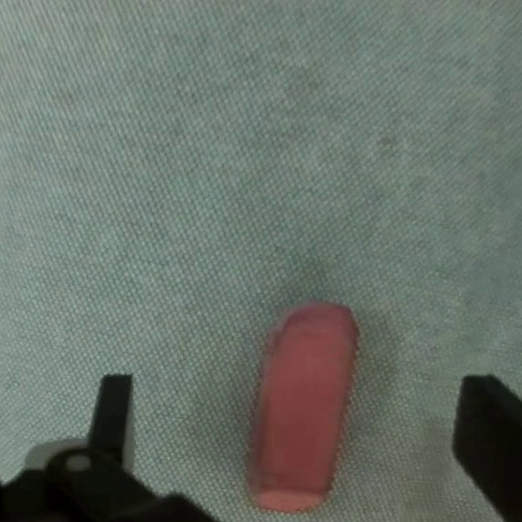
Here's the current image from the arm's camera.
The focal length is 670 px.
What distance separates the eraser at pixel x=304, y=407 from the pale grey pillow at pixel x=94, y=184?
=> 0.08 metres
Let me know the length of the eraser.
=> 0.06 metres
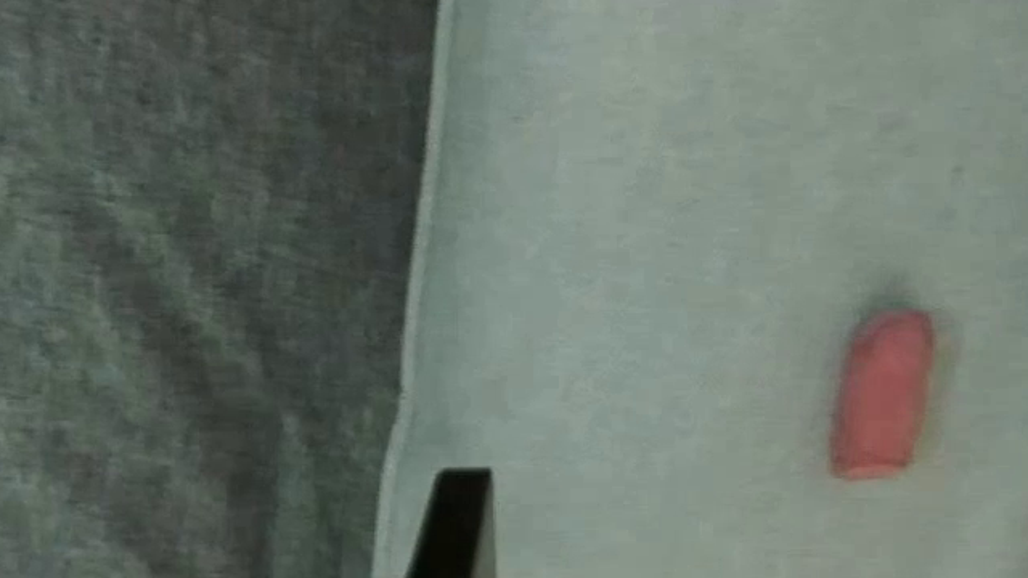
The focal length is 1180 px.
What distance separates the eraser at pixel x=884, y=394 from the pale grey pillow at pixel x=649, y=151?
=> 0.10 metres
